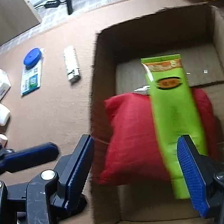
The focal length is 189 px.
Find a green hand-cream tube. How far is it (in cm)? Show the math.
Position in the image: (175, 120)
Opposite edges: (155, 130), (201, 121)
Span in the image = √((201 − 155)² + (130 − 121)²) = 47 px
Physical span ≈ 4.5 cm
Depth = focal length × physical span ÷ span in the image = 189 × 4.5 ÷ 47 = 18.1 cm
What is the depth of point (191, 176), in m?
0.083
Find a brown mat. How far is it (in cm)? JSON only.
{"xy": [61, 110], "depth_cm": 30.5}
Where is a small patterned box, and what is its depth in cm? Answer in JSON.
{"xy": [0, 88], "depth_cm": 36.8}
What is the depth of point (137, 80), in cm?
27.5
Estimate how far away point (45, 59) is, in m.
0.384
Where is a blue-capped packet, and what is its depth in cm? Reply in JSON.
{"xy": [32, 71], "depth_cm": 37.2}
